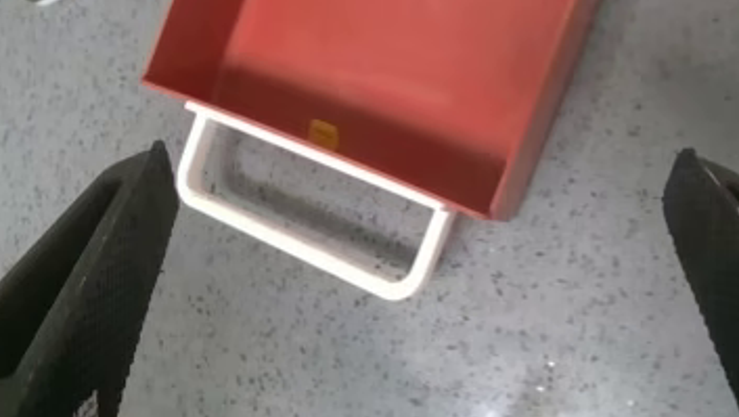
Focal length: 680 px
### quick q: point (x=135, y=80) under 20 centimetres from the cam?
Nope

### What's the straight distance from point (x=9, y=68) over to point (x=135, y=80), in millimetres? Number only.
112

